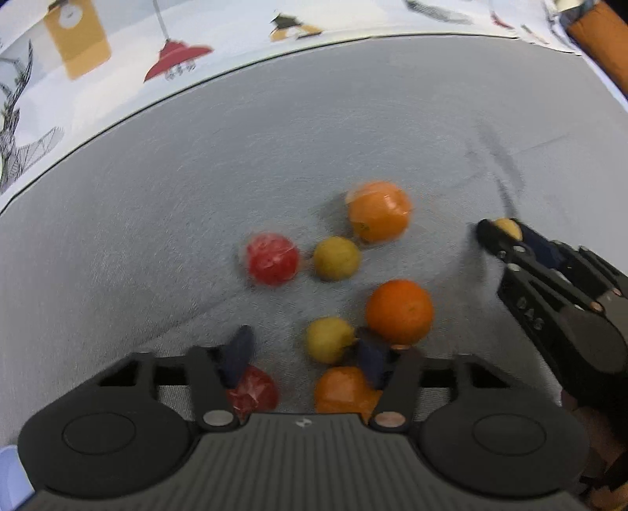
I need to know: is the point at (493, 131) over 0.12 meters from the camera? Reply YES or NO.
YES
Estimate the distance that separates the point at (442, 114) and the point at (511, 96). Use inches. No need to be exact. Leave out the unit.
5
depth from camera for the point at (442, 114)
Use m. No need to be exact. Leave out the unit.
0.22
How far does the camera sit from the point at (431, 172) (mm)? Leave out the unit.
196
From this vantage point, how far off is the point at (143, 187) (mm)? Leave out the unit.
189
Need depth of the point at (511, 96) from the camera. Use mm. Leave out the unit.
238
